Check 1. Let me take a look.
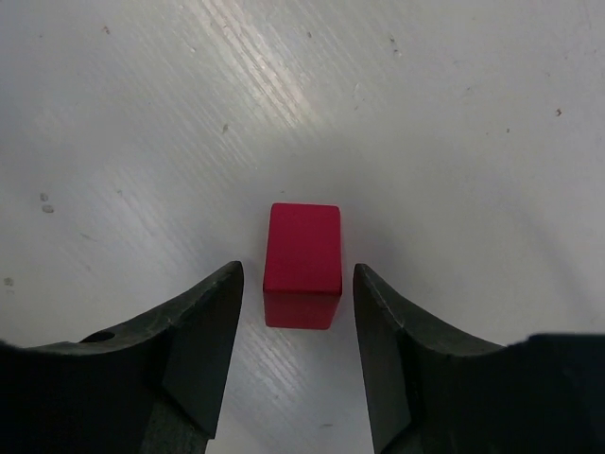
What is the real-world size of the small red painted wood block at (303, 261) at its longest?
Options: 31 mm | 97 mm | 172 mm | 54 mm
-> 54 mm
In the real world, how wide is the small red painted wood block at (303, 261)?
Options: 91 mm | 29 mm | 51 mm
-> 29 mm
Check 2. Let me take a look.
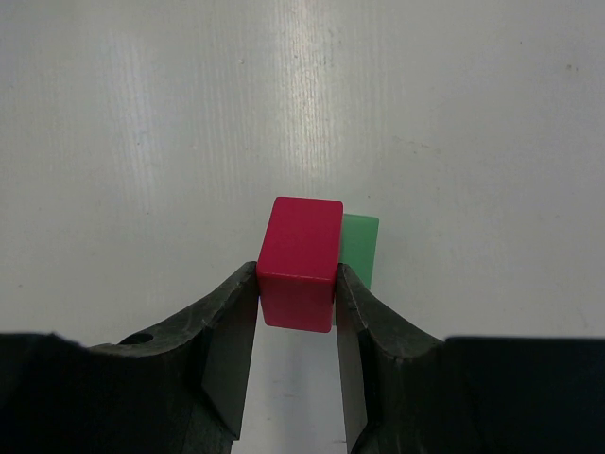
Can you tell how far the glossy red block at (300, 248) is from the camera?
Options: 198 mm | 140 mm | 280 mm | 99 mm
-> 140 mm
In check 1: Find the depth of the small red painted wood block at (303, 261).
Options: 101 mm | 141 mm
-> 141 mm
